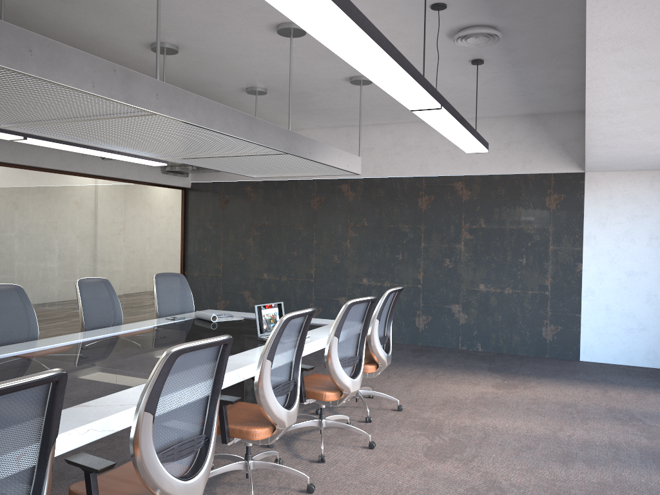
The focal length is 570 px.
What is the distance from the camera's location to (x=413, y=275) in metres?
8.65

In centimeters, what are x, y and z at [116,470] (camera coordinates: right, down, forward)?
(-103, 108, 276)

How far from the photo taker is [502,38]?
16.2ft

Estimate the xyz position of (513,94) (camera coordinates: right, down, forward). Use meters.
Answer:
(2.19, -1.83, 6.84)

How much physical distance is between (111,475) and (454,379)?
181 inches

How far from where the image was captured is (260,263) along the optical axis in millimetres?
9737

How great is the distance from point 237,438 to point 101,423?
1.06 meters

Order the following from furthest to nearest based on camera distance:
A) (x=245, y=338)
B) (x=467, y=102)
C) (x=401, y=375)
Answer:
1. (x=467, y=102)
2. (x=401, y=375)
3. (x=245, y=338)

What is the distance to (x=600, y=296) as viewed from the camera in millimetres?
7605

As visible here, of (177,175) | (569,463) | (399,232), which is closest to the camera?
(569,463)

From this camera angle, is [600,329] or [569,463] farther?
[600,329]

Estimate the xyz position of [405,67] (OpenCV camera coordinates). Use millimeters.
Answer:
(395, -937, 2983)

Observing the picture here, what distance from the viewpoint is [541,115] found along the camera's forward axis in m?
7.89

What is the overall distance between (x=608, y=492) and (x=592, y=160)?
4043mm

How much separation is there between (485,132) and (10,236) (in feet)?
21.4

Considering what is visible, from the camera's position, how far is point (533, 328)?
26.1ft

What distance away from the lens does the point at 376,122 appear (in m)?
8.63

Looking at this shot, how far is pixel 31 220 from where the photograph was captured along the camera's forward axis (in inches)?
296

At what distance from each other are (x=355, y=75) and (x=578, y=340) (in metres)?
4.66

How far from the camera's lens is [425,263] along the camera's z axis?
28.1 feet

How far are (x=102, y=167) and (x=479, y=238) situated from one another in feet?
18.4

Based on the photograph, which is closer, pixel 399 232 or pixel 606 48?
pixel 606 48

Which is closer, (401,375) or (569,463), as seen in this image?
(569,463)
